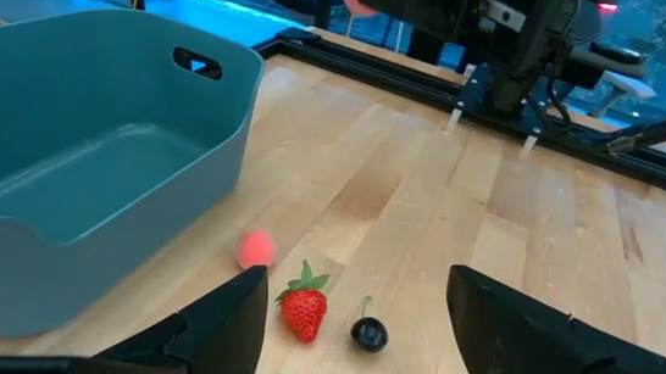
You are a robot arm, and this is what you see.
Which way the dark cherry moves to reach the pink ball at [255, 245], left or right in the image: left.
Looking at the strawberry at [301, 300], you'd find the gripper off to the right in this shot.
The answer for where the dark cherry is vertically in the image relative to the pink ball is down.
